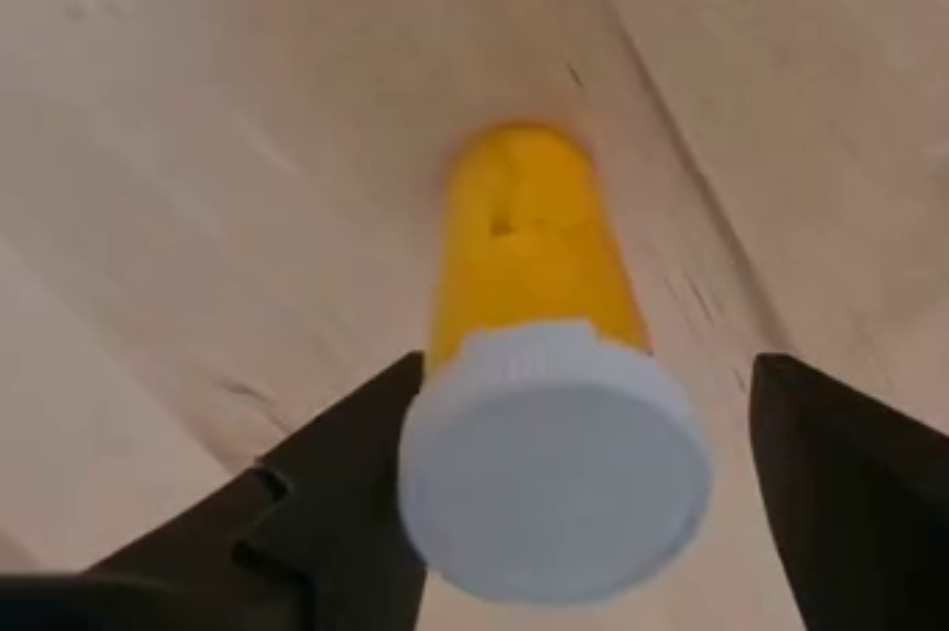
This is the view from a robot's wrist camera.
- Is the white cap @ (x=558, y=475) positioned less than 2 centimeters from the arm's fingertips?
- No
